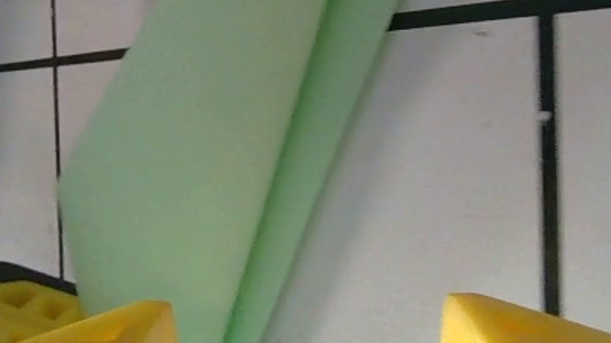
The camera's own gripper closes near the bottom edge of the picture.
the paper near (215, 143) offset from gripper (L/R) (cm) ... 2.1 to the left
the paper near (215, 143) ahead of fingertips along the gripper's pointing direction (cm) ... 6.3
